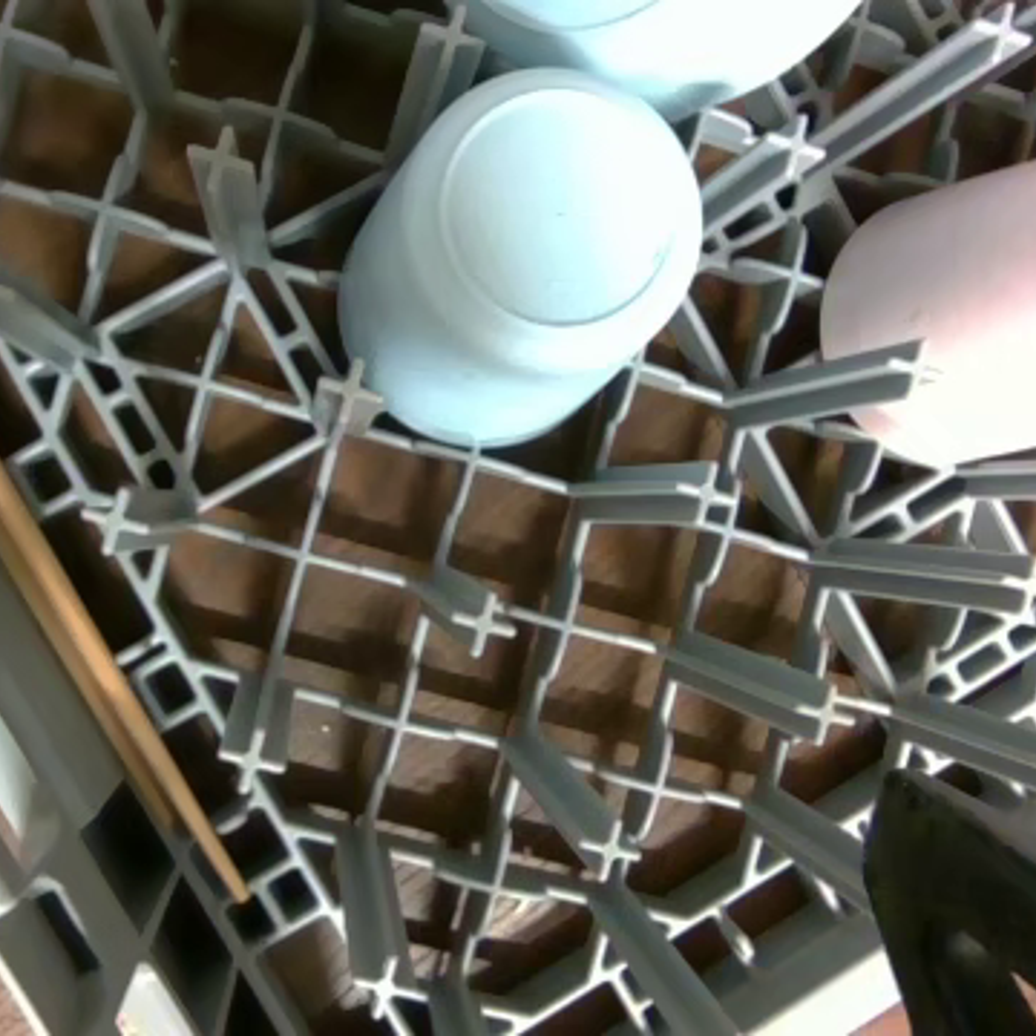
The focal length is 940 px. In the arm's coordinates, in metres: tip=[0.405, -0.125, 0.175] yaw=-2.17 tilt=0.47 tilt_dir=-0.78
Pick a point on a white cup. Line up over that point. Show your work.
White cup: at (525, 254)
Going straight down, the gripper lands at: (337, 654)
Error right in the picture ≈ 0.030 m
Error up in the picture ≈ 0.085 m
Picture right, in the arm's axes = (cos(yaw), sin(yaw)) = (cos(-2.17), sin(-2.17)) = (-0.564, -0.826)
Picture up, in the arm's axes = (-sin(yaw), cos(yaw)) = (0.826, -0.564)
Move = error right × picture right + error up × picture up = 0.030 × (-0.564, -0.826) + 0.085 × (0.826, -0.564) = (0.053, -0.073) m
New position = tip + move = (0.405, -0.125) + (0.053, -0.073) = (0.458, -0.198) m
Distance to move = √(0.053² + (-0.073)²) = 0.090 m
Lined up before the move (within 0.02 m)? 0.090 ≥ 0.02, so no
